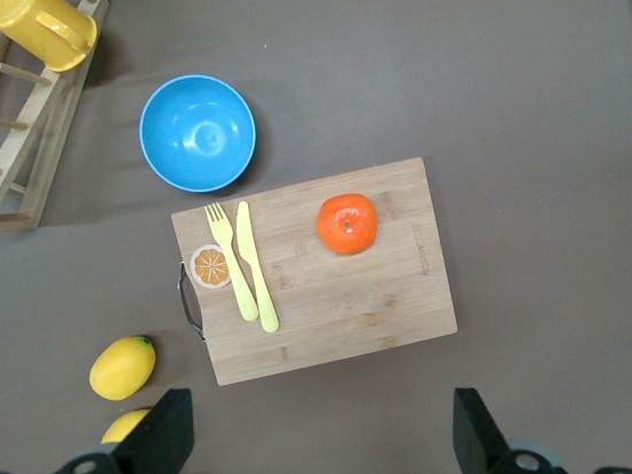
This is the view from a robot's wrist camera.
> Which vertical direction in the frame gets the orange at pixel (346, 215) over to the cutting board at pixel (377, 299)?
Down.
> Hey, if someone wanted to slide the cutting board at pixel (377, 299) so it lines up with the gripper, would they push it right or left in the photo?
Left.
